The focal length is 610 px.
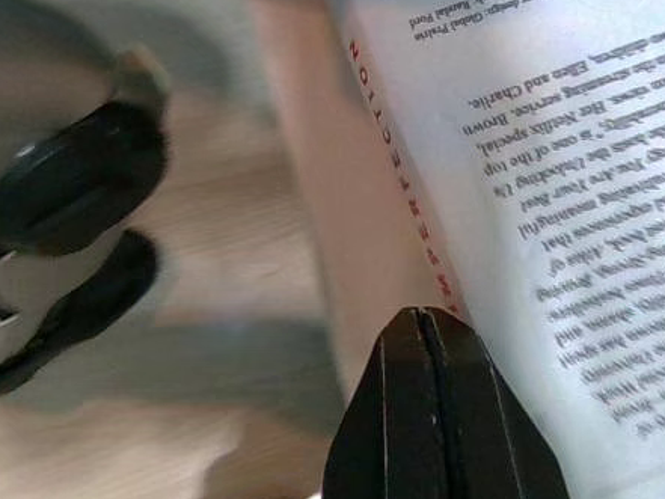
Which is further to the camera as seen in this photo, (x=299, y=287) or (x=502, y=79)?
(x=299, y=287)

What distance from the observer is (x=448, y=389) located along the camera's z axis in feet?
0.27

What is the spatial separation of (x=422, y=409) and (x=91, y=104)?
210 mm

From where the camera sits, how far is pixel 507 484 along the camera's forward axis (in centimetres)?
6.7

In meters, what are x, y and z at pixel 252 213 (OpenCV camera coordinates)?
(-0.070, -0.032, 0.550)

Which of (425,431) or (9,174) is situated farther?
(9,174)

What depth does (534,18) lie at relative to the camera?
0.11 meters

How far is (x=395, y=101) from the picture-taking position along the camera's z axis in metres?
0.11

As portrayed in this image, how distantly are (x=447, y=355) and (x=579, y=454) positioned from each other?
0.096ft

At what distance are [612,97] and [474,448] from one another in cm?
7.0

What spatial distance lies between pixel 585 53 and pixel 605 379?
5.8 centimetres

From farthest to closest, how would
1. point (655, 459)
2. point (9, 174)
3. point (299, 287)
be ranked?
point (299, 287) > point (9, 174) > point (655, 459)

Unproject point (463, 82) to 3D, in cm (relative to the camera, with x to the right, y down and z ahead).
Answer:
(2.4, -3.0, 10.9)

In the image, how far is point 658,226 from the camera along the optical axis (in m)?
0.10

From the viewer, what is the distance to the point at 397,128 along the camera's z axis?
110 millimetres

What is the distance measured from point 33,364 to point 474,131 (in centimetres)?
47.1

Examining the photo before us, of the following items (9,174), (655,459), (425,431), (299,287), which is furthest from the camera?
(299,287)

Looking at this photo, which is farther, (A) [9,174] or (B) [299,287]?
(B) [299,287]

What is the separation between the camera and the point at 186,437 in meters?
0.54

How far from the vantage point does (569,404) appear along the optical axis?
0.323 ft

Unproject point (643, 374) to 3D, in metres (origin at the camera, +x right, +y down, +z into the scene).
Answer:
(0.052, 0.021, 0.098)

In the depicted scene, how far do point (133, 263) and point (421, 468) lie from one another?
49.0 centimetres

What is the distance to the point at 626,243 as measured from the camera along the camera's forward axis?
0.10 meters
